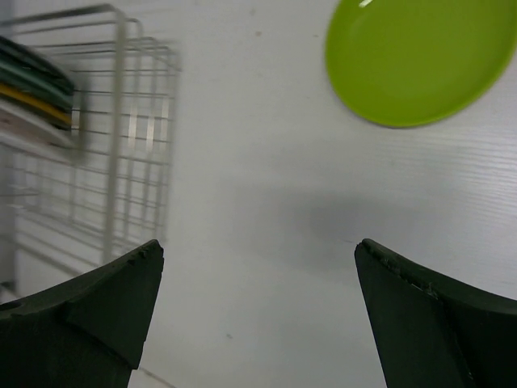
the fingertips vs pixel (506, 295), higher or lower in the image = higher
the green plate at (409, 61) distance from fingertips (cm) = 23.3
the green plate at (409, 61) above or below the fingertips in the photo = above
